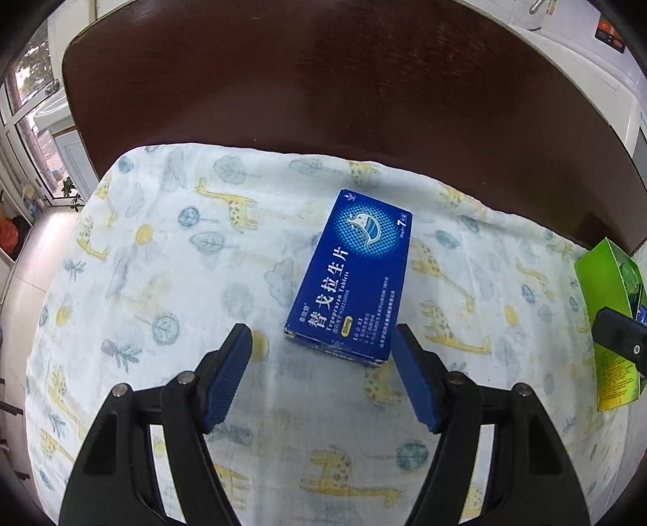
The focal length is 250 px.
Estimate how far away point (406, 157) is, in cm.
16.1
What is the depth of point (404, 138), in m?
0.149
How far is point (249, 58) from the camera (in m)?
0.107
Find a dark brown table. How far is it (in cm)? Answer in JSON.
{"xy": [323, 89], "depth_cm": 12.5}
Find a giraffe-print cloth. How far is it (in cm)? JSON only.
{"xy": [182, 263], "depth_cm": 14.6}
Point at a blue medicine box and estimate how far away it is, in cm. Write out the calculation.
Position in the image: (353, 274)
Edge pixels: (310, 261), (401, 293)
Apparent size = sqrt((401 - 310)^2 + (293 - 261)^2) = 96 px
Physical size ≈ 5.5 cm
Distance = focal length * physical size / apparent size = 250 * 5.5 / 96 = 14.3 cm
